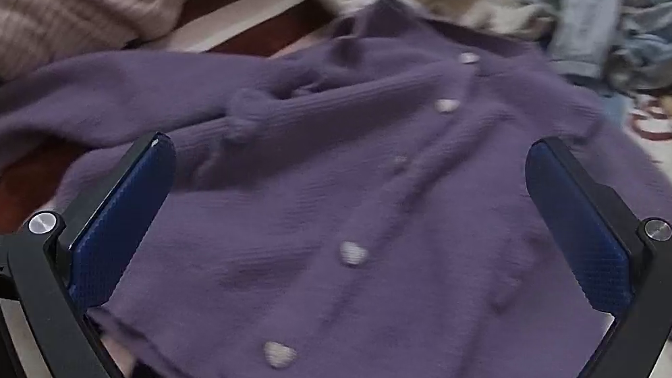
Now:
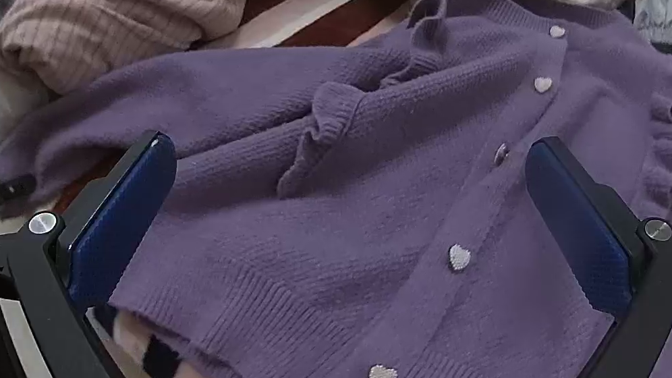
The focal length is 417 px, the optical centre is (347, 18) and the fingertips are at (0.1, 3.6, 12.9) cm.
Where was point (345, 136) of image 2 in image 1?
[257, 137]
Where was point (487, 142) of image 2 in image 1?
[389, 153]
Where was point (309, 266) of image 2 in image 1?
[217, 250]
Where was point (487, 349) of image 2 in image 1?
[376, 337]
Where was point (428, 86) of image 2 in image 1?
[338, 98]
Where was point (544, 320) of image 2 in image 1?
[431, 315]
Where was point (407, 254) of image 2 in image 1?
[307, 247]
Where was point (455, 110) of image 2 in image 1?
[362, 122]
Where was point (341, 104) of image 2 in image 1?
[255, 108]
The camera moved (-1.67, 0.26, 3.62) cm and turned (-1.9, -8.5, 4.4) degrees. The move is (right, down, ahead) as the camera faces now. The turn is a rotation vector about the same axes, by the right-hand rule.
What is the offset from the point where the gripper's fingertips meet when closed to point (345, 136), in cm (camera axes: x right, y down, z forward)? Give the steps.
In image 1: (257, 137)
Lens distortion: too large to triangulate
Depth ≈ 30.3 cm
Right of the camera ≈ -0.1 cm
Down from the camera ≈ 8.8 cm
From the fingertips = (right, down, depth) − fingertips = (-0.1, 8.8, 30.3) − (0.1, 3.6, 12.9) = (-0.2, 5.2, 17.4) cm
Between the fingers? no
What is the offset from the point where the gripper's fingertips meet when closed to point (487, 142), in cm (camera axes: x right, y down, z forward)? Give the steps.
In image 1: (389, 153)
Lens distortion: too large to triangulate
Depth ≈ 31.9 cm
Right of the camera ≈ 11.5 cm
Down from the camera ≈ 10.2 cm
From the fingertips = (right, down, depth) − fingertips = (11.5, 10.2, 31.9) − (0.1, 3.6, 12.9) = (11.4, 6.6, 19.0) cm
Between the fingers? no
